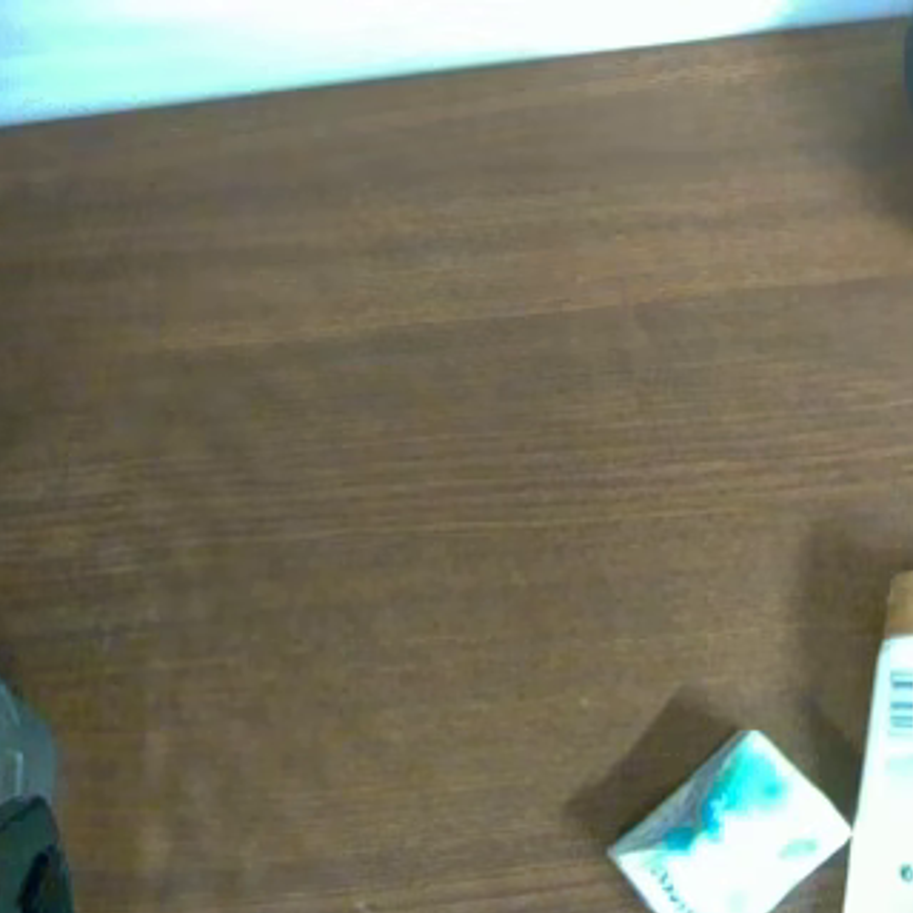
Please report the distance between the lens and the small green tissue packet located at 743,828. 33.6 centimetres, roughly.
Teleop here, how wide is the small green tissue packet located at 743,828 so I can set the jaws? 5.2 centimetres wide.
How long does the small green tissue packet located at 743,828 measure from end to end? Approximately 7.4 centimetres.
